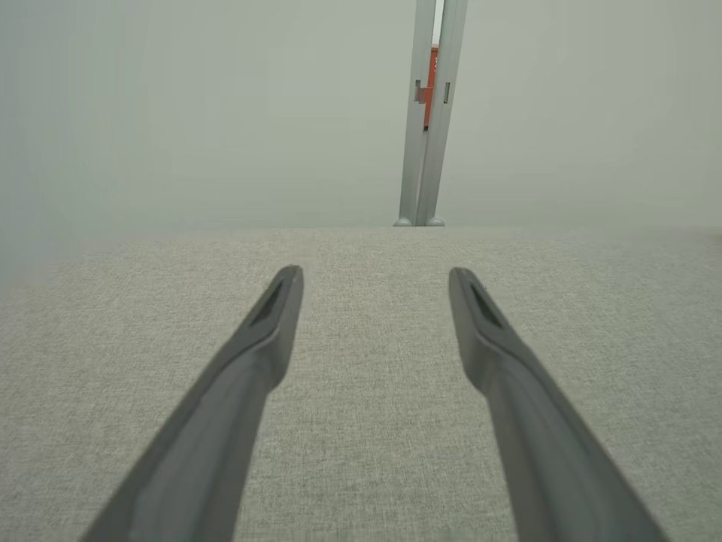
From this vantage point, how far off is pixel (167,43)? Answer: 55.8 centimeters or so.
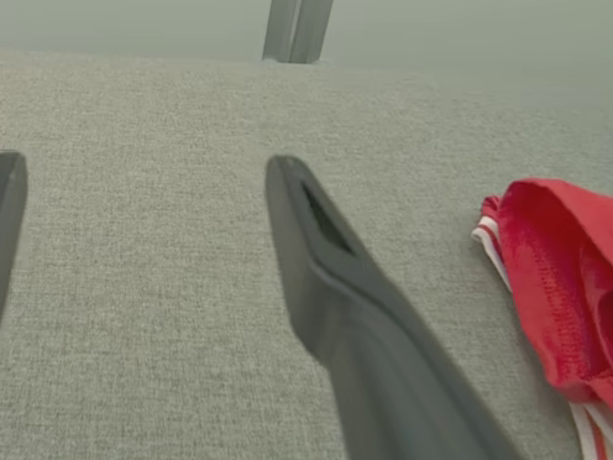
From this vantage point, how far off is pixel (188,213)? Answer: 29.1 centimeters or so.
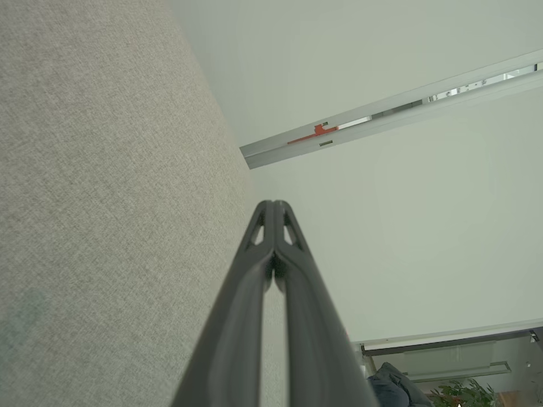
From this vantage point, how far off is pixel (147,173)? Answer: 21.9 centimeters or so.
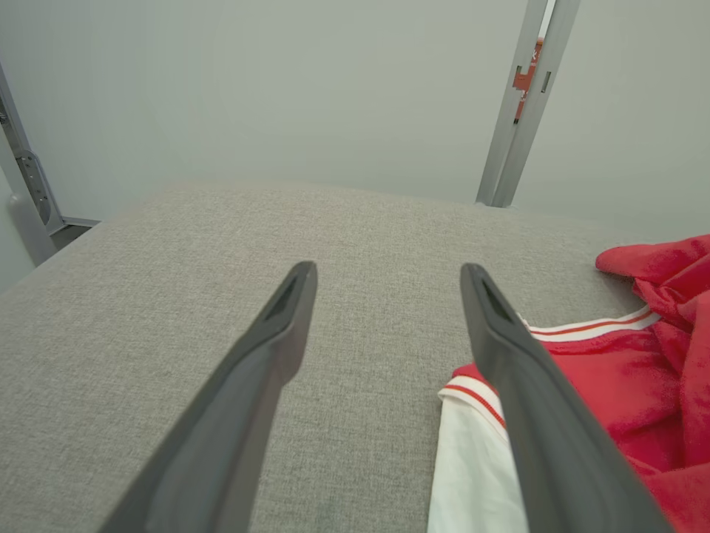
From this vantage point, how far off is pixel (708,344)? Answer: 18.5 centimeters or so.
